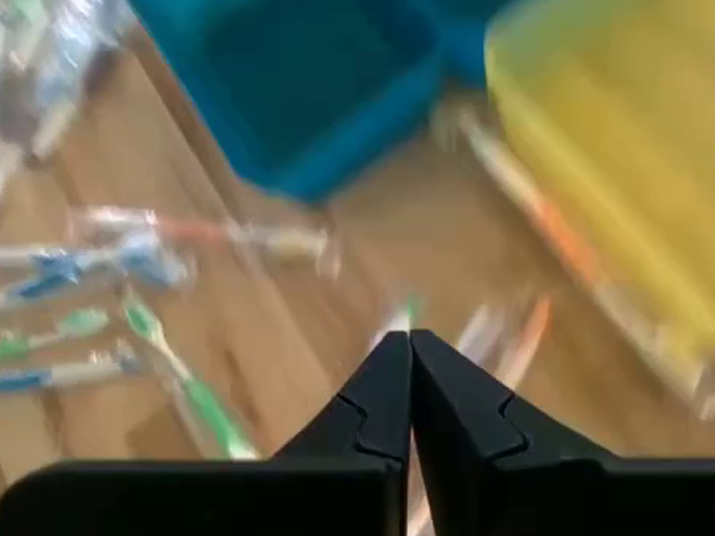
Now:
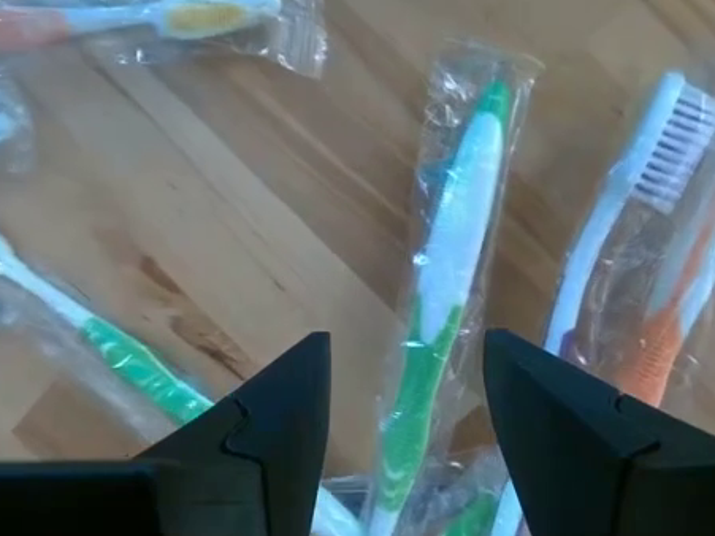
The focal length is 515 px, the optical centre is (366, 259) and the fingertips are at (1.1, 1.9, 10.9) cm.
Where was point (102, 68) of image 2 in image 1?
[238, 259]
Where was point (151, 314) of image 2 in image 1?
[222, 381]
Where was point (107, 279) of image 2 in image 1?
[205, 359]
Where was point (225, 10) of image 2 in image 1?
[299, 246]
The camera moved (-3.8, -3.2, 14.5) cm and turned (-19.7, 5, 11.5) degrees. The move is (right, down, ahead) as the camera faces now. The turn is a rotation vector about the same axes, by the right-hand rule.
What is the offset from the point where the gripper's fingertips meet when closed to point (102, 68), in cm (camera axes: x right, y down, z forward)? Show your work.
Match in image 1: (238, 259)
Lens distortion: small
Corrected for the turn = (238, 259) rotated by (19.7, -5, -11.5) degrees = (165, 107)
Parallax in x = 165 - 102 = 63 px
Pixels from centre = 165 - 366 = -201 px
Depth = (focal length · move right - pixels from centre · move ahead) / parallax = (515 · (-3.8) - (-201) · 14.5) / 63 = (-1957 - (-2914.5)) / 63 = 957.5 / 63 = 15.2 cm
Right of the camera ≈ -8.0 cm
Down from the camera ≈ -5.6 cm
From the fingertips = (right, down, depth) - fingertips = (-8.0, -5.6, 15.2) - (1.1, 1.9, 10.9) = (-9.1, -7.5, 4.3) cm
Between the fingers? no
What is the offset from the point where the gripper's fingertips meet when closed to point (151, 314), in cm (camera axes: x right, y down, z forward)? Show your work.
Match in image 1: (222, 381)
Lens distortion: small
Corrected for the turn = (222, 381) rotated by (19.7, -5, -11.5) degrees = (187, 234)
Parallax in y = 234 - 314 = -80 px
Pixels from centre = 234 - 259 = -25 px
Depth = (focal length · move down - pixels from centre · move ahead) / parallax = (515 · (-3.2) - (-25) · 14.5) / (-80) = (-1648 - (-362.5)) / (-80) = -1285.5 / (-80) = 16.1 cm
Right of the camera = (x - centre x) · depth / focal length = (151 - 366) · 16.1 / 515 = -6.7 cm
Down from the camera = (y - centre y) · depth / focal length = (314 - 259) · 16.1 / 515 = 1.7 cm
From the fingertips = (right, down, depth) - fingertips = (-6.7, 1.7, 16.1) - (1.1, 1.9, 10.9) = (-7.8, -0.2, 5.2) cm
Between the fingers? no
